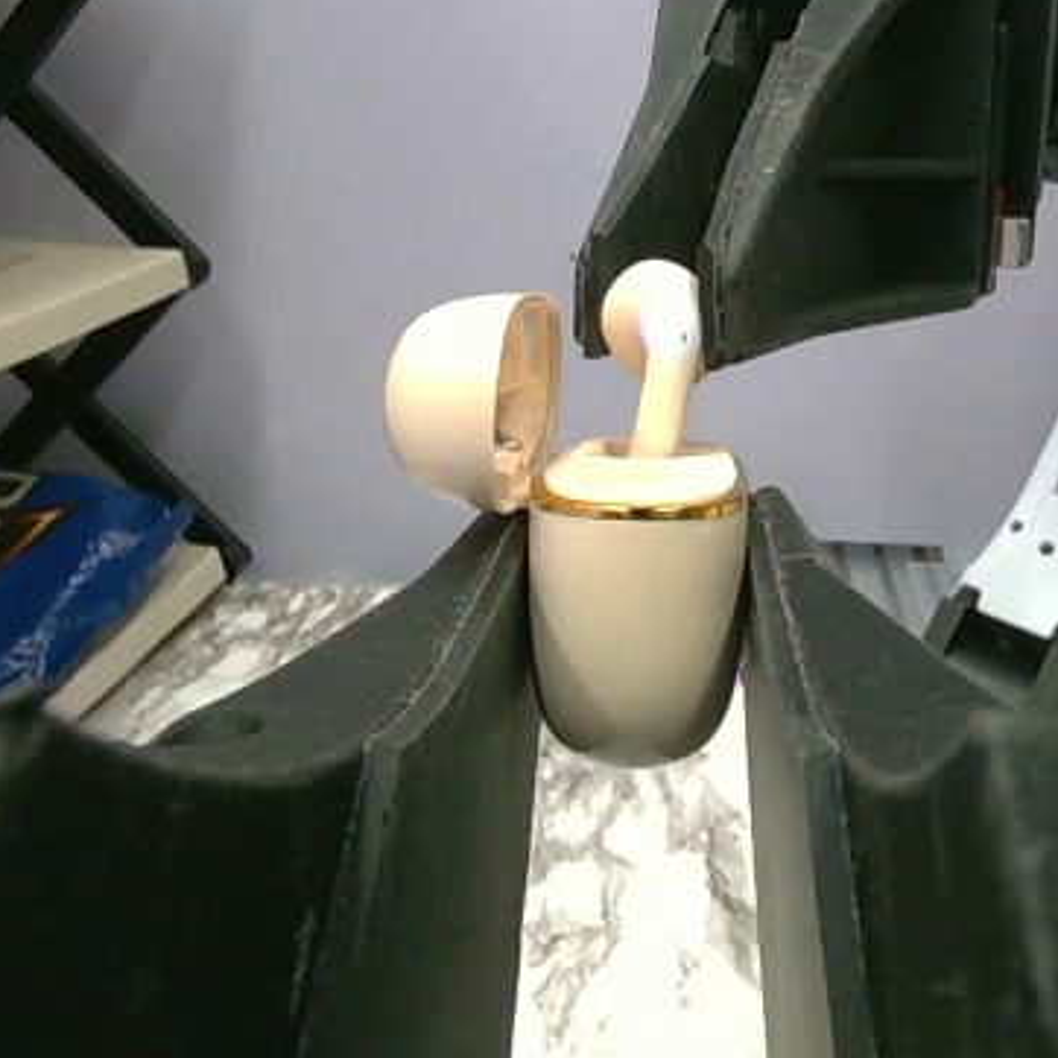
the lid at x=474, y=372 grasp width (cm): 1.9
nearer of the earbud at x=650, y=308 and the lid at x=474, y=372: lid
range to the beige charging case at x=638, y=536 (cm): 11.8
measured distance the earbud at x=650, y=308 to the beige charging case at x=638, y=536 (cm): 3.5
